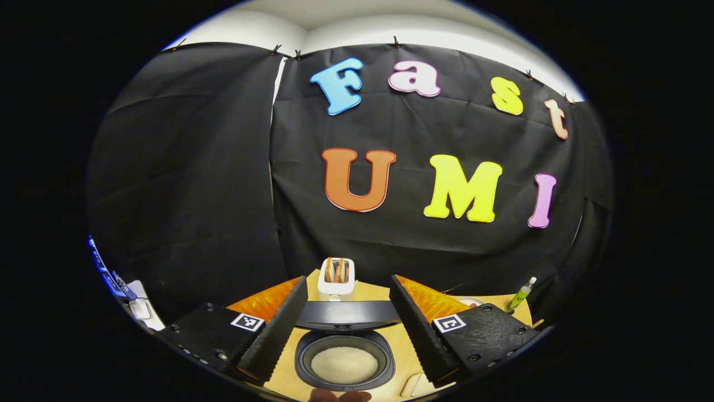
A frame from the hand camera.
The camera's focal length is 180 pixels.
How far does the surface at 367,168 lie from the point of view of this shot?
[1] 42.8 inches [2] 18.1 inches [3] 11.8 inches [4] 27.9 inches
[4] 27.9 inches

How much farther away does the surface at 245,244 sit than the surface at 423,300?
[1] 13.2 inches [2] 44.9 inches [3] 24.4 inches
[3] 24.4 inches

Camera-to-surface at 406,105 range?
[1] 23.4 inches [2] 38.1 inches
[1] 23.4 inches

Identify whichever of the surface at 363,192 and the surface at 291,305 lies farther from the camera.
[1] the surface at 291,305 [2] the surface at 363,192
[2] the surface at 363,192

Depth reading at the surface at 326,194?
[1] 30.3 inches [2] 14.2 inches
[1] 30.3 inches

